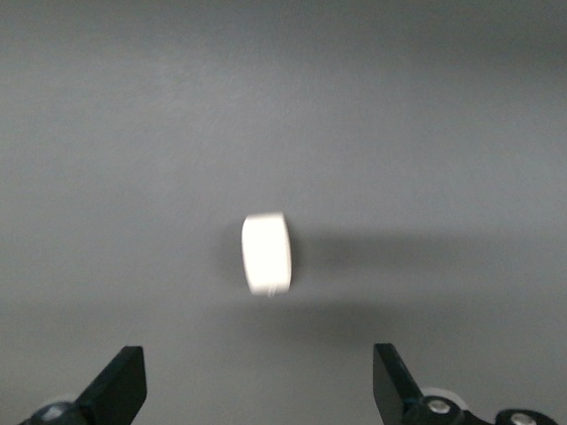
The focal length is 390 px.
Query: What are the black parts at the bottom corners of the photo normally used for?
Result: They are gripper fingers, used for grasping and holding objects.
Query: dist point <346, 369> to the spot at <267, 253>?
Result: 6 in
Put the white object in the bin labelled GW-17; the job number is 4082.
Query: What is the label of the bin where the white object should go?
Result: The white object should go in the bin labelled GW-17.
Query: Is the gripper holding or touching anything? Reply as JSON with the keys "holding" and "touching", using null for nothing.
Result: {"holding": null, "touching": null}
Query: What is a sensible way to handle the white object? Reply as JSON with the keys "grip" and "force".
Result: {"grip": "close on its left and right sides", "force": "gentle, since its material is unclear"}
